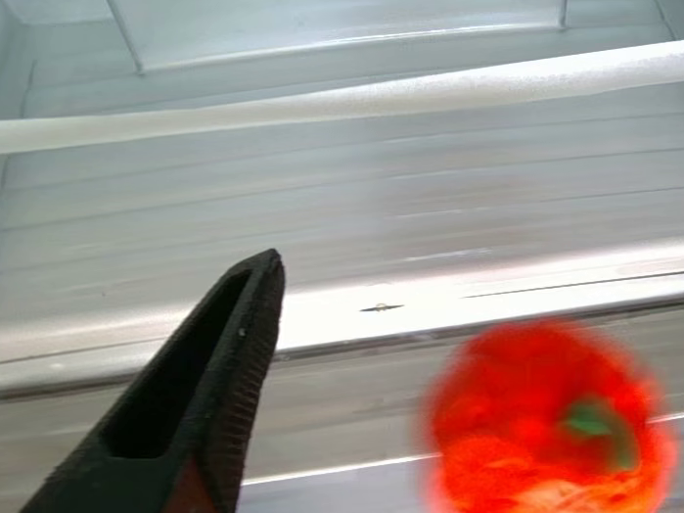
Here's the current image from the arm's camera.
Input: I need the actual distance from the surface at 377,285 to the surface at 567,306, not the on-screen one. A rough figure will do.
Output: 0.10 m
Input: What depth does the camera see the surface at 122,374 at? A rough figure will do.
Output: 0.32 m
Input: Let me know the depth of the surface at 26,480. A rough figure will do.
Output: 0.31 m
